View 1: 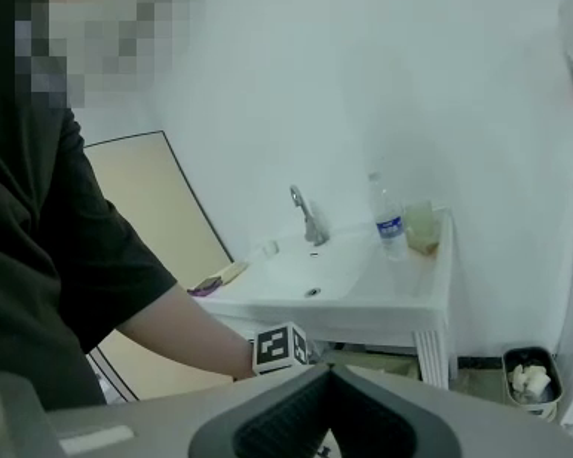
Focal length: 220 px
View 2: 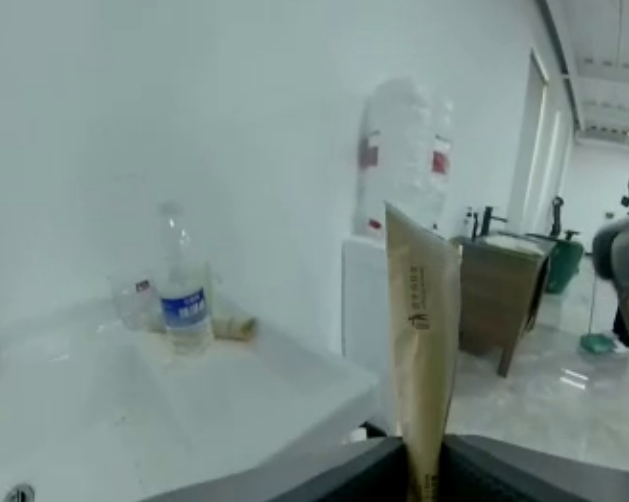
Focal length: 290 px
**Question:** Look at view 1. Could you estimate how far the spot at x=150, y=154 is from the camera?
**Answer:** 1448 millimetres

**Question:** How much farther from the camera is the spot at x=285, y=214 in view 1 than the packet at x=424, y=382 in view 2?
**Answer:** 997 millimetres

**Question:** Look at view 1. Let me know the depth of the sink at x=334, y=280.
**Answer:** 807 millimetres

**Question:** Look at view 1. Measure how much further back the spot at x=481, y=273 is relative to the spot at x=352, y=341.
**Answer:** 127 millimetres

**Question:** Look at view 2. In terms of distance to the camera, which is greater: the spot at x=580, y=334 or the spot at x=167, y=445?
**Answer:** the spot at x=580, y=334

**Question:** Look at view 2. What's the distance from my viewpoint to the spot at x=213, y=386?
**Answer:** 391 millimetres

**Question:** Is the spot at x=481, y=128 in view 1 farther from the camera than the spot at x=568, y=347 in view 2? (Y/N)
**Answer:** N

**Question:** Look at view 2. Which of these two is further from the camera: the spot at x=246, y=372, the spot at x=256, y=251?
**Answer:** the spot at x=256, y=251

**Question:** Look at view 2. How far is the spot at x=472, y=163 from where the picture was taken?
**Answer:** 1450 millimetres

